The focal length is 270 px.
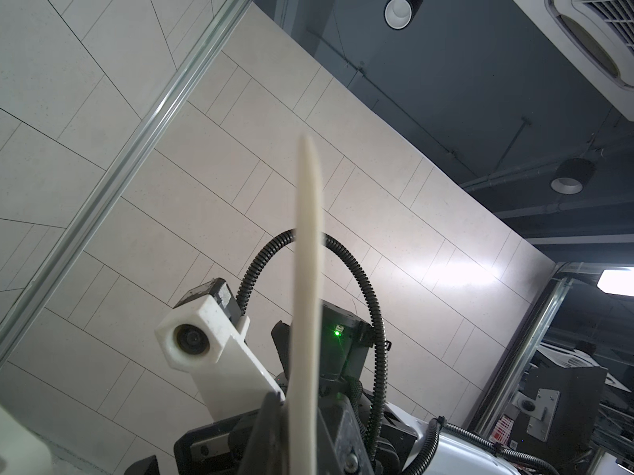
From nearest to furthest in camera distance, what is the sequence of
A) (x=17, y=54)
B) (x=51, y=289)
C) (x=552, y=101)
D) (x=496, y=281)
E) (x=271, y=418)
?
(x=271, y=418)
(x=17, y=54)
(x=51, y=289)
(x=496, y=281)
(x=552, y=101)

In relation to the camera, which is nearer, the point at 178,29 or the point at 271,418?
the point at 271,418

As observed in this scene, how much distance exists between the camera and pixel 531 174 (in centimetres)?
248.0

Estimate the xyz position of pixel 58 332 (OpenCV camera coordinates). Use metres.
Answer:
(-0.534, 0.183, 0.472)

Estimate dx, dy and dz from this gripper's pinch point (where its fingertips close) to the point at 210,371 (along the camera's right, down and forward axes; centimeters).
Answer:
(-4.8, 1.7, 5.4)

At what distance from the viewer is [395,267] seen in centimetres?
70.7

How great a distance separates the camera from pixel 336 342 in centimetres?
22.3

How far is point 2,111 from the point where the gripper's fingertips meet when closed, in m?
0.44

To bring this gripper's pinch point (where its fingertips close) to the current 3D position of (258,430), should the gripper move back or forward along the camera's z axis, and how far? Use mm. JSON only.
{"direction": "back", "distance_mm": 22}

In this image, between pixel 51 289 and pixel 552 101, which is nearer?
pixel 51 289

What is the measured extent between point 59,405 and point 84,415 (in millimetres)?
52

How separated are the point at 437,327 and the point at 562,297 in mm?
338

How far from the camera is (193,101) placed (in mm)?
571

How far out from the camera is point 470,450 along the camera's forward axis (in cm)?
30.7

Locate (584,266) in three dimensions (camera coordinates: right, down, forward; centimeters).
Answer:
(64.0, 7.1, 74.4)

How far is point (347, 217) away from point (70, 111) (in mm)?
550

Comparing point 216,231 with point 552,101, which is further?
point 552,101

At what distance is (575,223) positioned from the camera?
2607mm

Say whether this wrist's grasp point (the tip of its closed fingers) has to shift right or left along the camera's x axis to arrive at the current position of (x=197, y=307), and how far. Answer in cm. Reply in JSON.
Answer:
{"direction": "left", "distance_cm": 5.2}

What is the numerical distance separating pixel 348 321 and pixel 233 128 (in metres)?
0.52

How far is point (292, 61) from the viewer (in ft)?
2.12

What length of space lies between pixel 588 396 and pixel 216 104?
3.239ft

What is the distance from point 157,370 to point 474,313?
0.81 m

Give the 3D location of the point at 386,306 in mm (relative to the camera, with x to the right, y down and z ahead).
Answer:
(169, 166, 695)

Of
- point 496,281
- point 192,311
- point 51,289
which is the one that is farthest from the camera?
point 496,281

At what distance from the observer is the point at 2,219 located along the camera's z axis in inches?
12.91

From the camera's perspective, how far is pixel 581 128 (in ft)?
7.57
